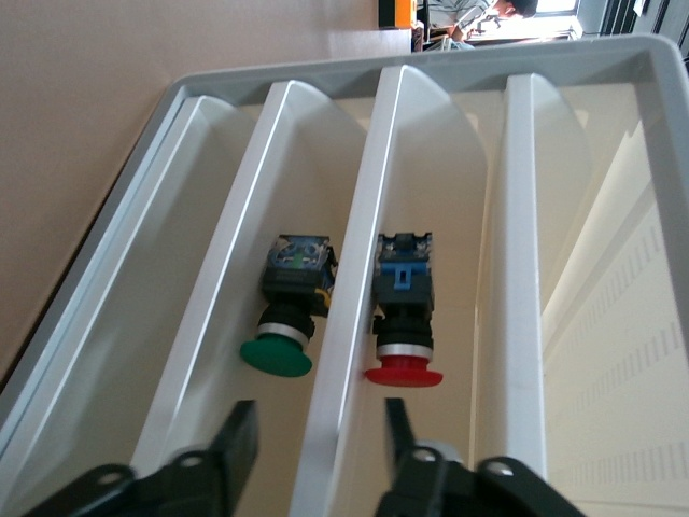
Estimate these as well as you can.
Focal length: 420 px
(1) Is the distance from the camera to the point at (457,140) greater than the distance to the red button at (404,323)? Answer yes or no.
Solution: yes
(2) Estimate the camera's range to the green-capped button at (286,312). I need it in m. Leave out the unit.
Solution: 0.219
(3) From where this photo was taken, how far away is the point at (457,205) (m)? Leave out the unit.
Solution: 0.301
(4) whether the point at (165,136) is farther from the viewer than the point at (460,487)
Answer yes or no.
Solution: yes
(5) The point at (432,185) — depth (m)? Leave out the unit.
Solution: 0.287
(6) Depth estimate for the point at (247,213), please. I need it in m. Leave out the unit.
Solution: 0.210
